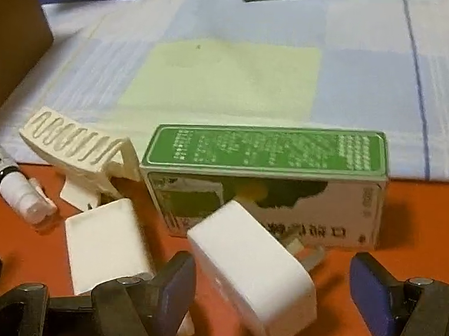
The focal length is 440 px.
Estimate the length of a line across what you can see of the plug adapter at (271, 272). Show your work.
Real span ≈ 6.5 cm
Edge pixels: (221, 207), (311, 324)
Span in pixels = sqrt((311 - 221)^2 + (324 - 207)^2) = 148 px
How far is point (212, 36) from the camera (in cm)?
37.6
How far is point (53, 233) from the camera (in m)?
0.244
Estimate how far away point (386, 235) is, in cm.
23.0
